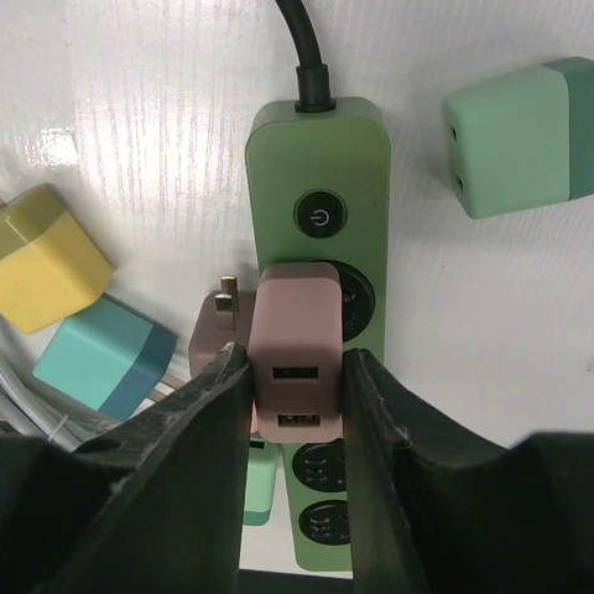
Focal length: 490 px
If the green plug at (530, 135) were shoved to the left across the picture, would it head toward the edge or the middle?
the middle
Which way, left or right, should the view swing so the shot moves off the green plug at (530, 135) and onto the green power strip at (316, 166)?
left
